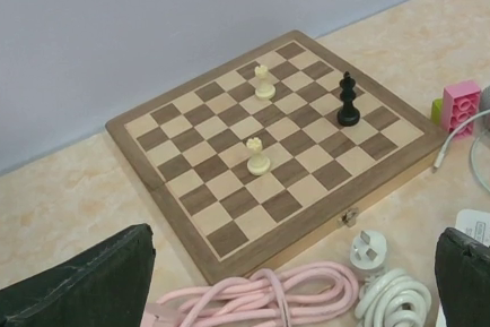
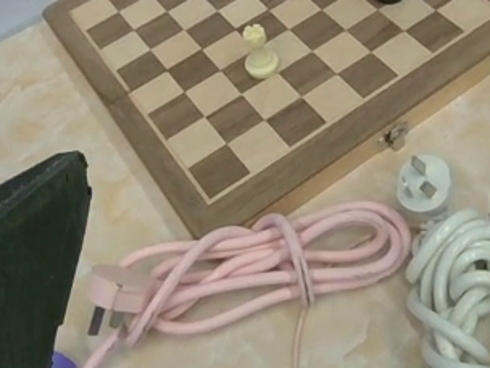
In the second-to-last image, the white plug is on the right.
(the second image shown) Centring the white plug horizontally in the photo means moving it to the left.
